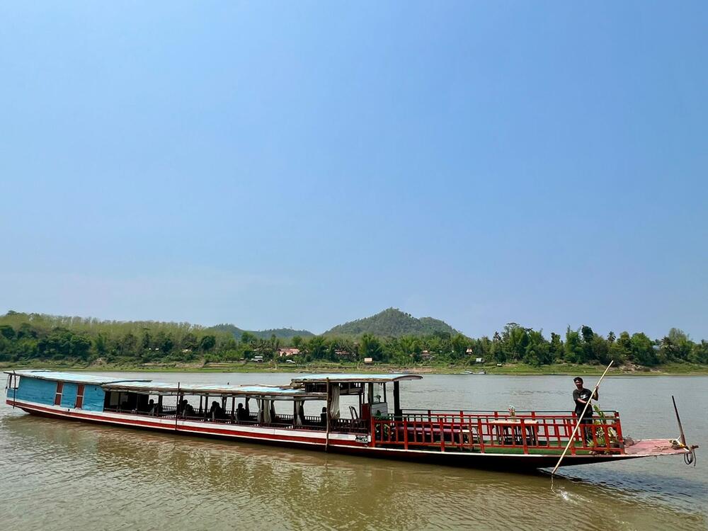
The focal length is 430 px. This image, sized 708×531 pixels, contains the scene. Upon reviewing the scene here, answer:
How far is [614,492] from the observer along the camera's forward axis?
41.1 ft

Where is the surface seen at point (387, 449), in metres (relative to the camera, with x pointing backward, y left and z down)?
(-14.57, -1.14, 6.23)

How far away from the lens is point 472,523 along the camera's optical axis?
10047mm

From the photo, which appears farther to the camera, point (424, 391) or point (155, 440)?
point (424, 391)

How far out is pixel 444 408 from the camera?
31594 millimetres

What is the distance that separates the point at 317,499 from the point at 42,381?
1937cm

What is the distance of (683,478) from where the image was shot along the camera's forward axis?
14055 mm

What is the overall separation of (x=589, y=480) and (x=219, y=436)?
1366 centimetres

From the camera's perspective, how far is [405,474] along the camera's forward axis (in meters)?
13.8

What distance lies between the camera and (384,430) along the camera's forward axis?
15.1 meters

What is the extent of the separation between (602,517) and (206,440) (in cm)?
1477

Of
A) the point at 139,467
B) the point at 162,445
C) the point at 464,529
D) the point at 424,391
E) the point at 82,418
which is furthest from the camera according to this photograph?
the point at 424,391

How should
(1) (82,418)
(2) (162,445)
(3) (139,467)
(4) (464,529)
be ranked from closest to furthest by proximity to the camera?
1. (4) (464,529)
2. (3) (139,467)
3. (2) (162,445)
4. (1) (82,418)

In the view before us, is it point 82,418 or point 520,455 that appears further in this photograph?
point 82,418

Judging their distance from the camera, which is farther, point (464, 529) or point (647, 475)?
point (647, 475)

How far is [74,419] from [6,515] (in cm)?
1315

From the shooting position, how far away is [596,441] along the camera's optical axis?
12.3m

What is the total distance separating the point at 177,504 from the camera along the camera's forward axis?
1118 cm

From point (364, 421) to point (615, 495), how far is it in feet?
25.8

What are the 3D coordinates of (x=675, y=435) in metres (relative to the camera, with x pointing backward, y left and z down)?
(-21.56, -16.08, 8.48)

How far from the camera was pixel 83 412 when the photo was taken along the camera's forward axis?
21203mm

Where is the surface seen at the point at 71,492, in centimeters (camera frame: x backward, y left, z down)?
(-1213, 794, 638)

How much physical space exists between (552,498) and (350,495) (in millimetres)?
5521
